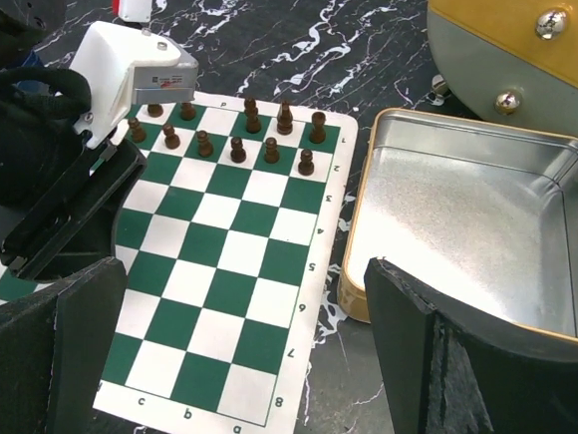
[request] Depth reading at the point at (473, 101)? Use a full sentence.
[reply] The camera is separated from the point at (473, 101) by 42.9 centimetres.
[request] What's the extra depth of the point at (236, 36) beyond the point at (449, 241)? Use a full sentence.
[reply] The extra depth of the point at (236, 36) over the point at (449, 241) is 16.0 centimetres.
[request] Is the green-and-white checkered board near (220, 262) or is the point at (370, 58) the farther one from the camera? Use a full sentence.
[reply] Comparing the point at (370, 58) and the green-and-white checkered board near (220, 262), the more distant object is the point at (370, 58).
